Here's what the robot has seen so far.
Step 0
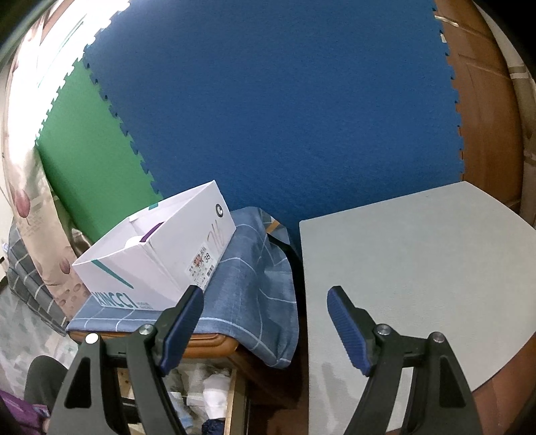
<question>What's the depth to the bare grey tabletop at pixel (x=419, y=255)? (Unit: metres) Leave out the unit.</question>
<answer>0.233</answer>
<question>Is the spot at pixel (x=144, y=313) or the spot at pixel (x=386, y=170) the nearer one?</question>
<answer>spot at pixel (x=144, y=313)</answer>
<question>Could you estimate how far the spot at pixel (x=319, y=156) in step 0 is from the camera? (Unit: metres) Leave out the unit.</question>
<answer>0.479</answer>
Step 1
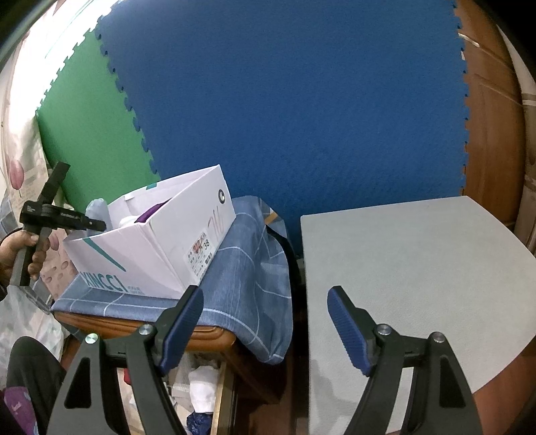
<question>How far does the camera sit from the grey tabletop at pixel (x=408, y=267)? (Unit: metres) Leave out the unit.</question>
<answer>0.234</answer>
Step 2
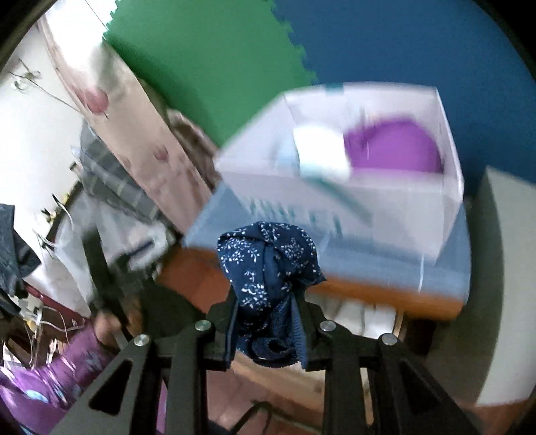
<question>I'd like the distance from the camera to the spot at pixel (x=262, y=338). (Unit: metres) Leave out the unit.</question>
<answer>0.095</answer>
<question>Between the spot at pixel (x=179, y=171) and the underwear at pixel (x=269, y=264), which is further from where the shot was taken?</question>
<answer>spot at pixel (x=179, y=171)</answer>
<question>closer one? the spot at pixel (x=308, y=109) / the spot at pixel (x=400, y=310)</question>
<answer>spot at pixel (x=400, y=310)</answer>
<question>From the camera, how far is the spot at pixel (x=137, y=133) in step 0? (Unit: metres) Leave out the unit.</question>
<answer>0.479</answer>
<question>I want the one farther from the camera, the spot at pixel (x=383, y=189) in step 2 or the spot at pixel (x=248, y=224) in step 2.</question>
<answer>spot at pixel (x=248, y=224) in step 2</answer>
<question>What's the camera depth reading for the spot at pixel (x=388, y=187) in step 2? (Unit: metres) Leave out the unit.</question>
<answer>0.143</answer>
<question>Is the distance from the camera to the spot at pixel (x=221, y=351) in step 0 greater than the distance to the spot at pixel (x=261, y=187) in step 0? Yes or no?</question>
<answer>no</answer>
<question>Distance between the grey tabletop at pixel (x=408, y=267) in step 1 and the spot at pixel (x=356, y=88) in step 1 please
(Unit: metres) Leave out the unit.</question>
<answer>0.408</answer>
